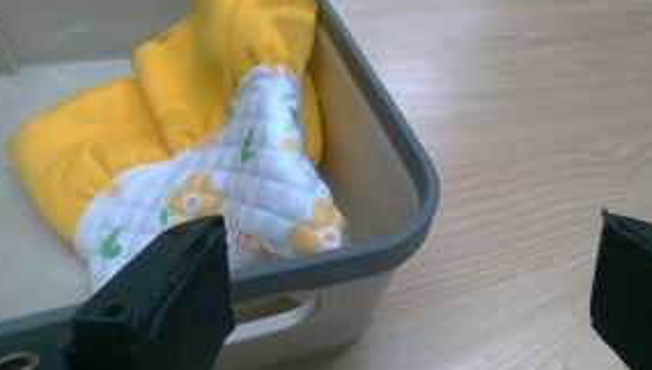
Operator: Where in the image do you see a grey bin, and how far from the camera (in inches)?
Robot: (412, 187), 7.7 in
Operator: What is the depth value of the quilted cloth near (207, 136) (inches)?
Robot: Approximately 9.4 in
